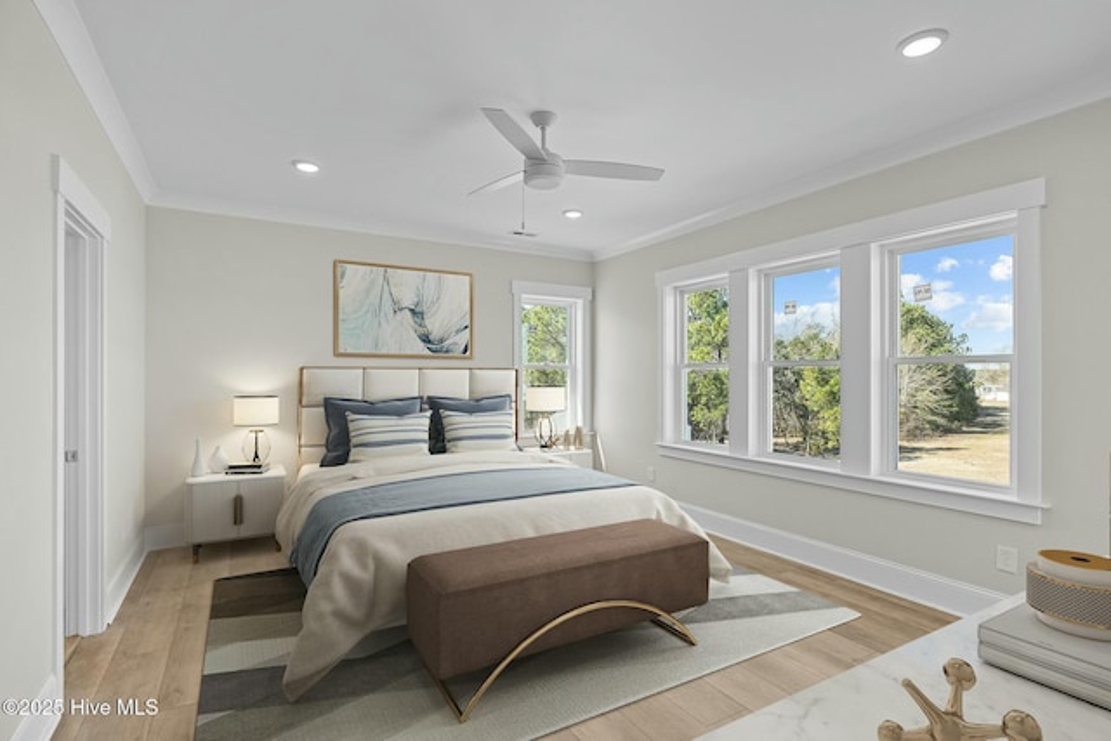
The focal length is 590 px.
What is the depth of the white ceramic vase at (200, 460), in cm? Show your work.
Opposite edges: (198, 438), (198, 477)
Physical size ≈ 27.2 cm
Apparent size = 477 - 438 = 39 px
Depth = focal length * physical size / apparent size = 590 * 27.2 / 39 = 411.5 cm
